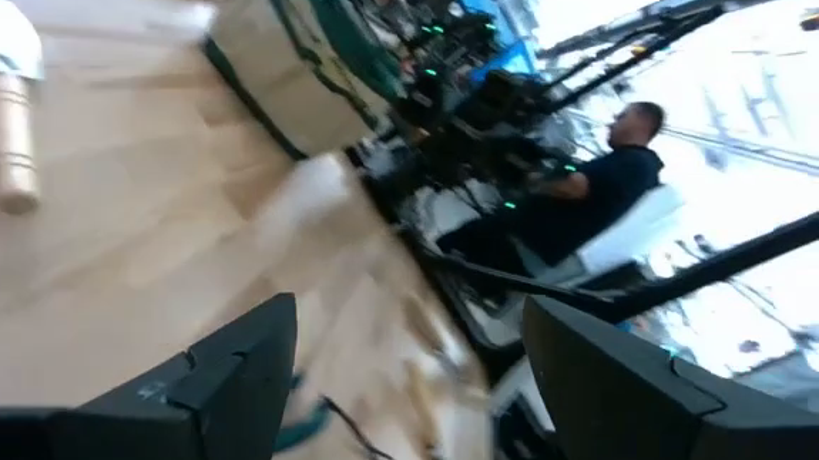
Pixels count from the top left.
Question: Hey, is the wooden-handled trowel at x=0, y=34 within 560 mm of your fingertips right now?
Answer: Yes.

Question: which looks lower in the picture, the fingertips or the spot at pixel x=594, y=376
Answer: The spot at pixel x=594, y=376.

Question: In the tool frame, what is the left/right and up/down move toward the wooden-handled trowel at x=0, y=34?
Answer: 231 mm to the left / 77 mm up.

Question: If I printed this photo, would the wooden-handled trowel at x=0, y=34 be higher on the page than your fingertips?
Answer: Yes.

